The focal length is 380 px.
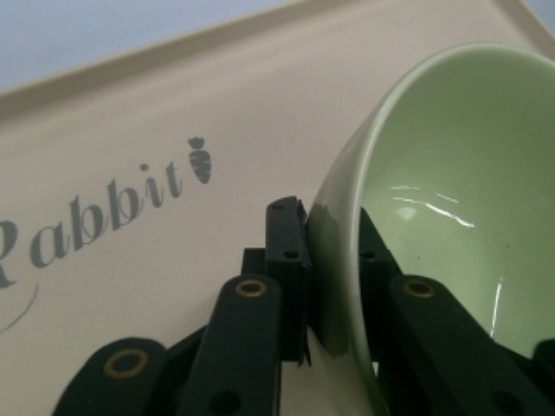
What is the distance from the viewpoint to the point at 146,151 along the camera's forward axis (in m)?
0.143

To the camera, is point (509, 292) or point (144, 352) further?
point (509, 292)

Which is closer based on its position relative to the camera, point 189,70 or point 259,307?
point 259,307

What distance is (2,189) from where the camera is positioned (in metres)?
0.122

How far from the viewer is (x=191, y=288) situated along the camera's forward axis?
0.131 metres

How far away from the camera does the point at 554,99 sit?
9.5 cm

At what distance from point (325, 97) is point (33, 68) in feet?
0.405

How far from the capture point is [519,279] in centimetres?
12.9

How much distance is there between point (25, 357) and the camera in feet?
0.356

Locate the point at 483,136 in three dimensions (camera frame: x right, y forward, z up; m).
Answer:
(0.061, 0.111, 0.021)

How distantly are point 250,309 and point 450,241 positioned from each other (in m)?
0.103

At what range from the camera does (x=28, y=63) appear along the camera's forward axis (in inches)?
5.63

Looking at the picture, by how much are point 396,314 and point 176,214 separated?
0.310 feet

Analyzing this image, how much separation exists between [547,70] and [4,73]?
175 mm

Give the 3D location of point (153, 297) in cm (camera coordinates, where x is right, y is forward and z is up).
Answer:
(-4.2, 12.6, -3.0)

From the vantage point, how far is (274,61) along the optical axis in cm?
18.0

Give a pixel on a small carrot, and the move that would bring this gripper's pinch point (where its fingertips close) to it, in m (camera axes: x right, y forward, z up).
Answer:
[202, 160], offset (-0.039, 0.036, 0.026)

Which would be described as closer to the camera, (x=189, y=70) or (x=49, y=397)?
(x=49, y=397)
